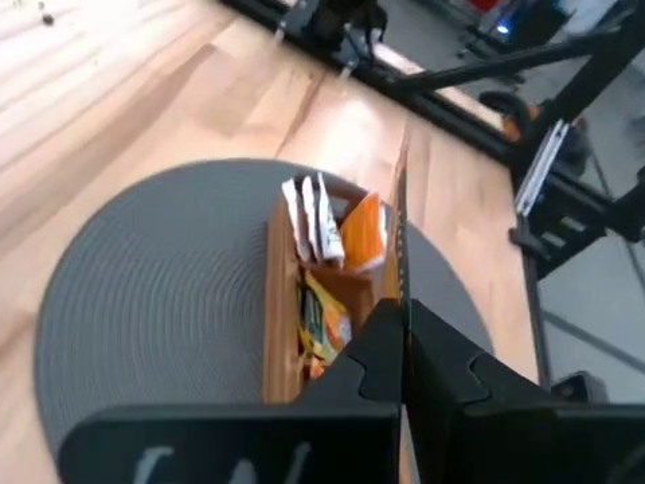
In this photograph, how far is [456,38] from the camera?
3910mm

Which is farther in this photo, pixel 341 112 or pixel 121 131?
pixel 341 112

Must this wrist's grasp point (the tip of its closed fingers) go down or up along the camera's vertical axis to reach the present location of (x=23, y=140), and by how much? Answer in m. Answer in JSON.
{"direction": "up", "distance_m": 0.099}

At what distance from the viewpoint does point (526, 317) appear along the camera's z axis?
47.4cm

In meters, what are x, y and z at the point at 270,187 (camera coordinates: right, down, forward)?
(-0.049, -0.053, 0.433)

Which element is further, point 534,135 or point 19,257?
point 534,135

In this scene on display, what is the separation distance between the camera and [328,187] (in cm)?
37.0

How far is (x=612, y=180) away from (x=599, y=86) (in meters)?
3.372

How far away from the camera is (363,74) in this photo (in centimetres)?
65.2

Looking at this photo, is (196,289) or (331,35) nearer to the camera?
(196,289)

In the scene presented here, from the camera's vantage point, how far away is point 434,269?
45.9cm

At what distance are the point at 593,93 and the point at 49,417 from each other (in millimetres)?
702

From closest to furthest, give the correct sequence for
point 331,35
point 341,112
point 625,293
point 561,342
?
point 341,112 < point 331,35 < point 561,342 < point 625,293

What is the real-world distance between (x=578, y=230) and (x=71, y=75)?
2.476 ft

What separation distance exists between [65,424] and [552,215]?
0.730 meters

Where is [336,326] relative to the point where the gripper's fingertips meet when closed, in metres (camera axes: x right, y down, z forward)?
(-0.009, 0.042, 0.213)

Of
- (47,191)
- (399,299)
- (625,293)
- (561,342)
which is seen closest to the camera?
(399,299)

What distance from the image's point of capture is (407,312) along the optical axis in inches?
3.69

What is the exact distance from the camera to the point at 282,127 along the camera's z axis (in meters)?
0.509

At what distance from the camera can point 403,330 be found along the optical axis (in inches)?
3.37

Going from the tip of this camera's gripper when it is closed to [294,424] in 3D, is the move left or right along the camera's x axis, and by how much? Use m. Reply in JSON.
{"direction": "left", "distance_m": 0.022}

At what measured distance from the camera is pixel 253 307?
34.1cm

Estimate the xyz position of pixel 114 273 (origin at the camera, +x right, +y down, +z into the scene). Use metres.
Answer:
(-0.143, 0.022, 0.315)

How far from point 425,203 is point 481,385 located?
0.487m

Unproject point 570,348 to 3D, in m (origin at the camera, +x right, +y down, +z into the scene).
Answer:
(1.088, 0.469, 1.808)

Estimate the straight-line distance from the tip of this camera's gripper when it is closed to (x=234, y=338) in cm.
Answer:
23.2

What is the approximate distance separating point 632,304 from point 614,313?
251mm
